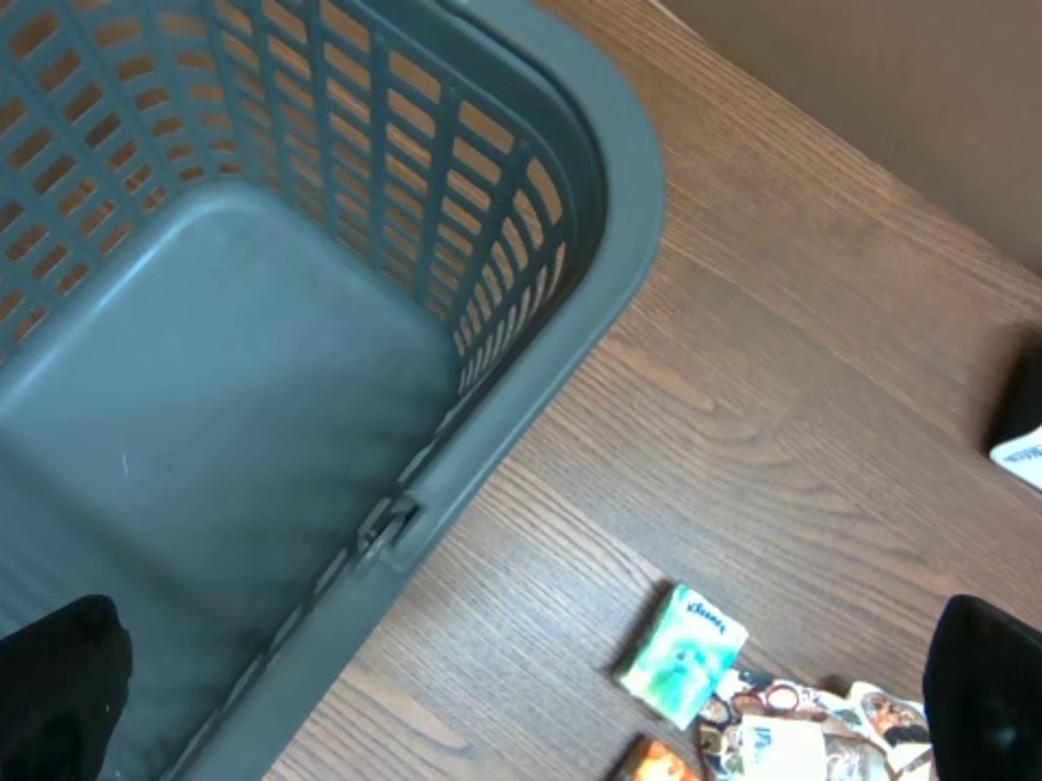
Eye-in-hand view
- I need the width of the soft white-and-green Kleenex tissue pack at (693, 638).
[A] 5.2 centimetres
[B] 3.4 centimetres
- [A] 5.2 centimetres
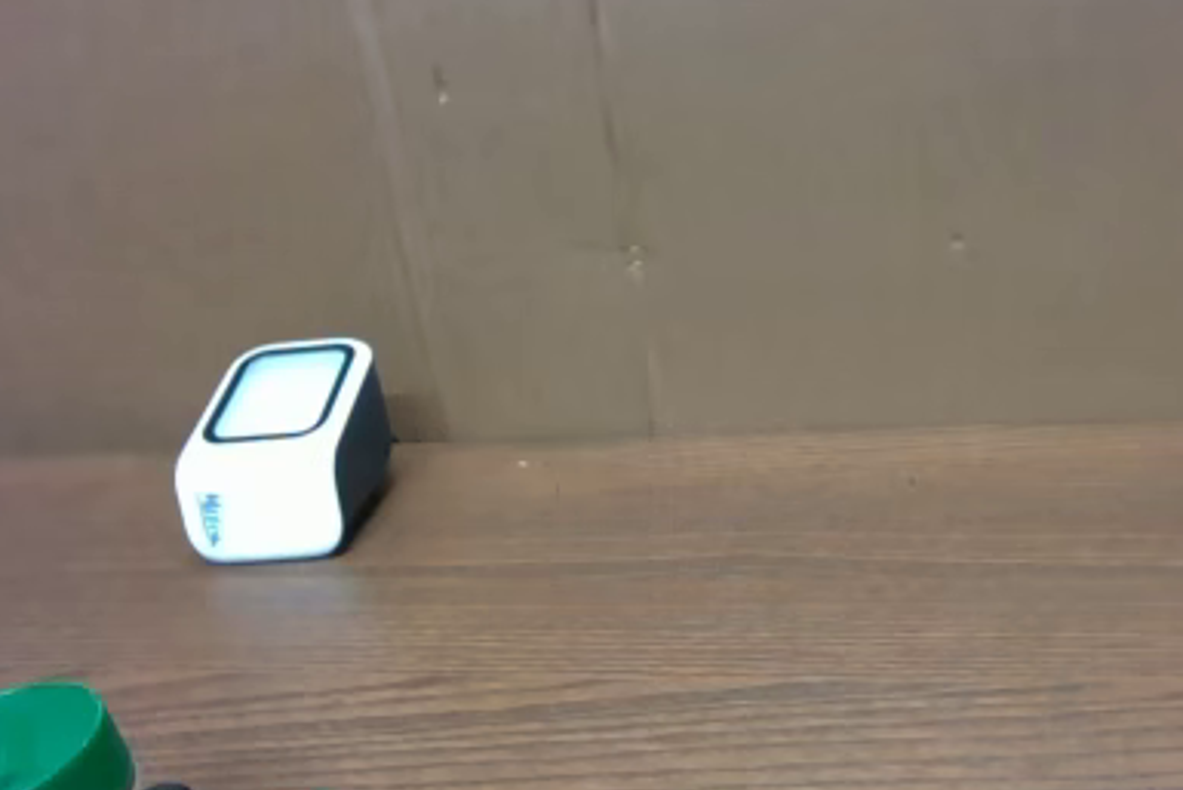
- I need the width of the white barcode scanner at (278, 474).
[A] 11.2 centimetres
[B] 6.0 centimetres
[C] 3.3 centimetres
- [A] 11.2 centimetres
